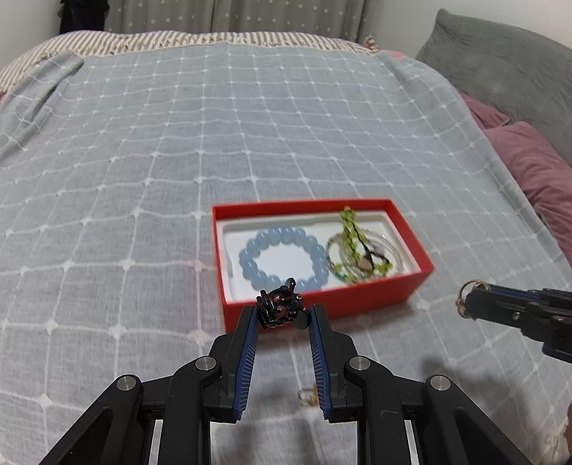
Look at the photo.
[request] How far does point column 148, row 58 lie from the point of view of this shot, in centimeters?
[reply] About 58.6cm
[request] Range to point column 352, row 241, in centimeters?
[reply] About 23.4cm
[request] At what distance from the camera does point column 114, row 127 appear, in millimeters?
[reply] About 424mm
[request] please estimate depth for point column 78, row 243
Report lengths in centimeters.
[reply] About 22.5cm
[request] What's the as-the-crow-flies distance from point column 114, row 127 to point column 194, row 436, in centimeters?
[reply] About 57.8cm
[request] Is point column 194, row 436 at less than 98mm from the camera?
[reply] Yep
